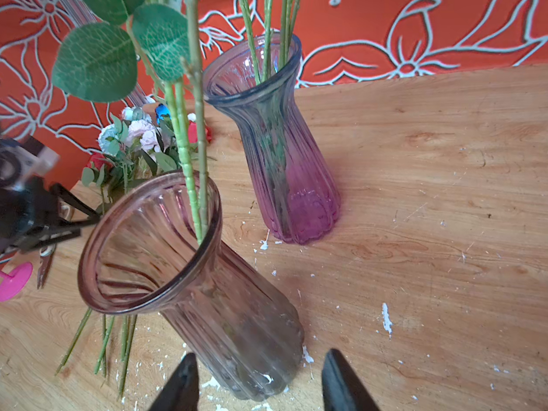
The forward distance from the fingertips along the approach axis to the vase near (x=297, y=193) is 0.25 m.
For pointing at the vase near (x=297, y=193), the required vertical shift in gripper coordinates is down.
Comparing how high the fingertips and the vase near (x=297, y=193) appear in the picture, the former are lower.
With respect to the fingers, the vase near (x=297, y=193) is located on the right.
